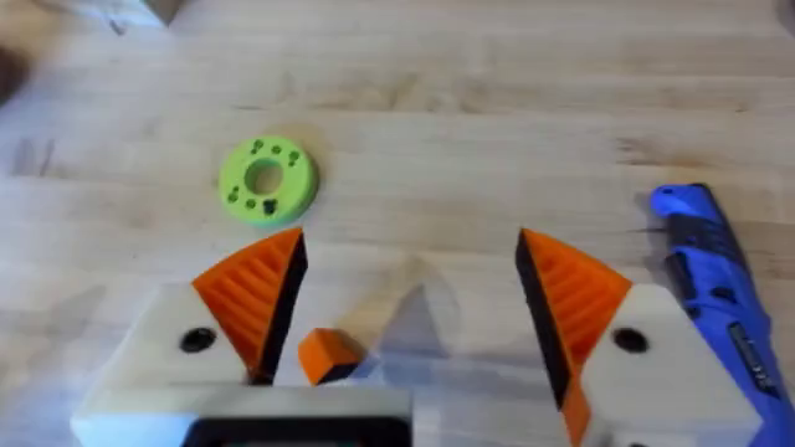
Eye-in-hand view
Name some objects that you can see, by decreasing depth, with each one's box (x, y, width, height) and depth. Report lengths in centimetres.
green round disc: [219, 135, 99, 92]; 42.2 cm
orange cube: [298, 328, 65, 58]; 33.7 cm
blue utility knife: [651, 184, 144, 263]; 33.2 cm

